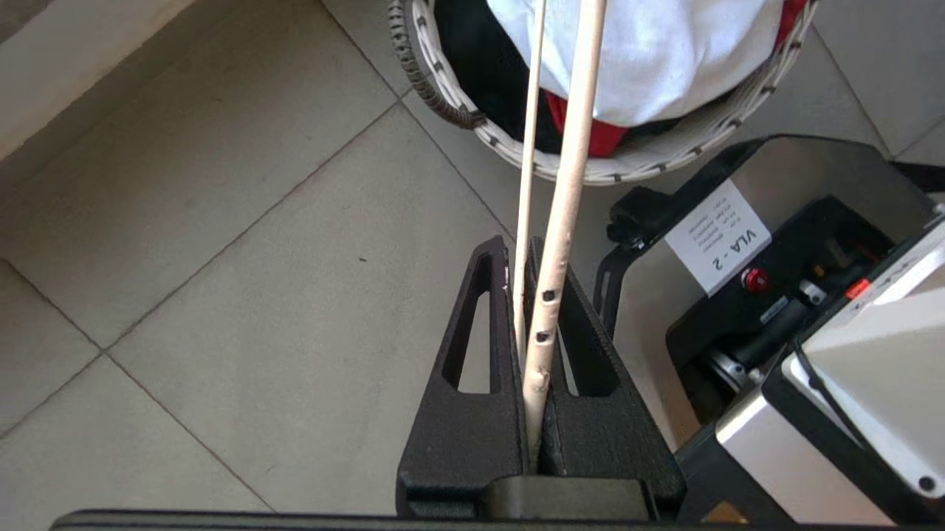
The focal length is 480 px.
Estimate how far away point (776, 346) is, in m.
0.617
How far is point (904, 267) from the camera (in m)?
0.398
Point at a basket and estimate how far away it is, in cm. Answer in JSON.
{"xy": [654, 153], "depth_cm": 48.4}
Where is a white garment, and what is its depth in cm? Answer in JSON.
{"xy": [684, 46], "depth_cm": 38.2}
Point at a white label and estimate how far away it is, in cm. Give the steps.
Pixel: (720, 237)
Opposite edges: (686, 265), (751, 208)
Size in the image = sqrt((751 - 686)^2 + (265 - 208)^2) = 86 px
Real size: about 10.5 cm
Depth = focal length * real size / size in the image = 480 * 10.5 / 86 = 58.6 cm
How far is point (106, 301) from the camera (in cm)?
75.9
